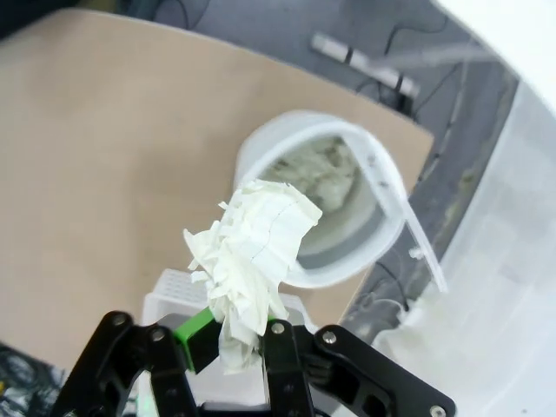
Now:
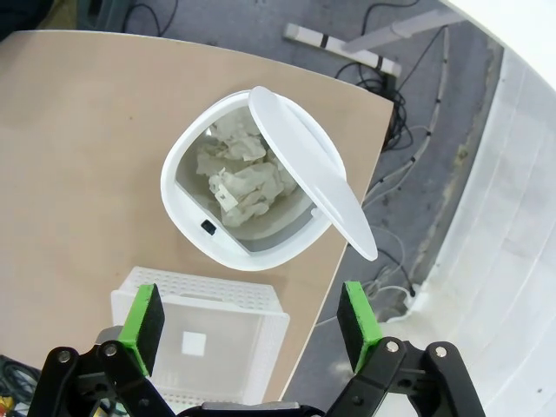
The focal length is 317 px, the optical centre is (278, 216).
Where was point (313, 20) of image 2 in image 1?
[339, 35]
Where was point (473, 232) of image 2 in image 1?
[470, 254]
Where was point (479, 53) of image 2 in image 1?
[494, 83]
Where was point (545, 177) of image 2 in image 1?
[545, 209]
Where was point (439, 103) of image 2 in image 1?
[450, 128]
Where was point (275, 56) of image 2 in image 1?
[300, 64]
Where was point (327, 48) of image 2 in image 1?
[351, 64]
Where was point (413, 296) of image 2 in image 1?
[406, 311]
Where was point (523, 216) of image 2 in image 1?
[521, 244]
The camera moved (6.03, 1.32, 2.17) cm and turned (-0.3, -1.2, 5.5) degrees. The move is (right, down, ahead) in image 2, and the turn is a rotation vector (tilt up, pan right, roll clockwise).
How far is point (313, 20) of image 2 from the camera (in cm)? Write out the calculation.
In image 1: (339, 35)
Lens distortion: too large to triangulate
Estimated depth ≈ 106.6 cm
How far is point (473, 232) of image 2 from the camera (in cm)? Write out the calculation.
In image 1: (470, 254)
Lens distortion: too large to triangulate
Estimated depth ≈ 127.4 cm
